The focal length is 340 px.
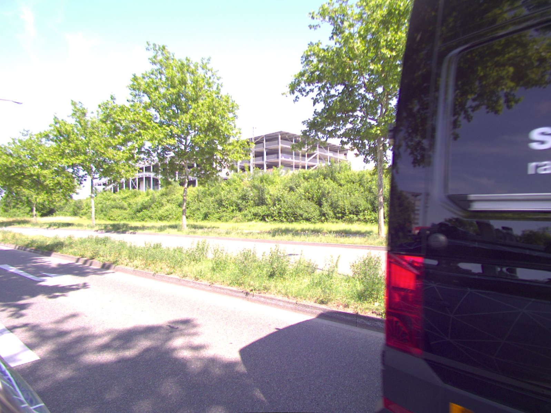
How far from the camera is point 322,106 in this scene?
1.88 meters

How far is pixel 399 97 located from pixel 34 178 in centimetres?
4976

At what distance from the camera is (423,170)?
146 cm

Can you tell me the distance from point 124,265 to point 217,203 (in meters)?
35.0

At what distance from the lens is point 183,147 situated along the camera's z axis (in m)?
27.3

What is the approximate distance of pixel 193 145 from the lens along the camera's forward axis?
24.4m

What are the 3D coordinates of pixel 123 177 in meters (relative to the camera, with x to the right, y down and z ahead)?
(-15.52, -2.91, 35.41)

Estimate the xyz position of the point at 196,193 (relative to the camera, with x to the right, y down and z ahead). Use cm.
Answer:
(-1208, -195, 5249)

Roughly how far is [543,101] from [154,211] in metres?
51.6

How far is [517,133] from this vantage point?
43.6 inches

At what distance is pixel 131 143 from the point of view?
25.0 meters

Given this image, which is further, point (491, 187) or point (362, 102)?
point (362, 102)

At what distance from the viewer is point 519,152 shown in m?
1.24

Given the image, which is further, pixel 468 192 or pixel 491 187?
pixel 491 187

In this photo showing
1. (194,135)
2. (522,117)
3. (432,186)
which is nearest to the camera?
(522,117)

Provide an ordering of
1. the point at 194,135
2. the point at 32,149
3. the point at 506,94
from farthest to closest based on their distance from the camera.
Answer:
the point at 32,149, the point at 194,135, the point at 506,94

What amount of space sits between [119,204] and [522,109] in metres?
68.1

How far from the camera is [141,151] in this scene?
26663 mm

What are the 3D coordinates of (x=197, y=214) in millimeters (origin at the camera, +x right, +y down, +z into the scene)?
(-9293, 942, 40942)

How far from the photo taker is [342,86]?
5.86ft

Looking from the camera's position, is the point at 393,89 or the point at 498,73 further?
the point at 393,89

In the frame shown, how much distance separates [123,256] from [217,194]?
36946mm

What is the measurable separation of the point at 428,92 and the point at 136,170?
39.4 metres
